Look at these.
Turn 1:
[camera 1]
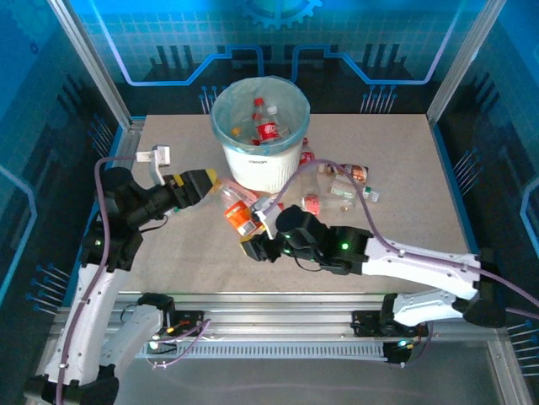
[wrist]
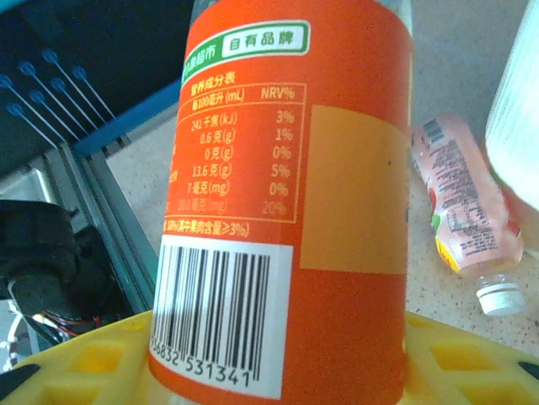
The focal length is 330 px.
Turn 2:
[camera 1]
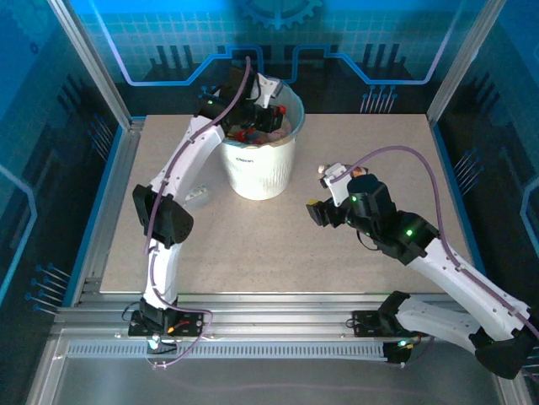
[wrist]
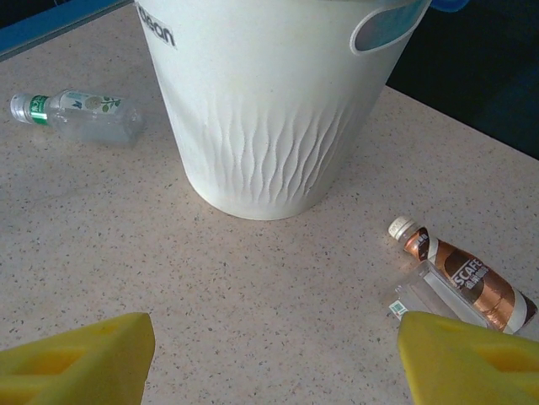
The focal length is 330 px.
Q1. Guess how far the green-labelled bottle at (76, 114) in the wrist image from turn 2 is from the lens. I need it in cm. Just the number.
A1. 42.7

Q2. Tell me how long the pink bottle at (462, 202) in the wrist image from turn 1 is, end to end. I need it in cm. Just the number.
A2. 20.0

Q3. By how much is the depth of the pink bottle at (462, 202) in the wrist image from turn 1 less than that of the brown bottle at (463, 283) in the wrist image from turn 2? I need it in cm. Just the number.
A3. 5.0

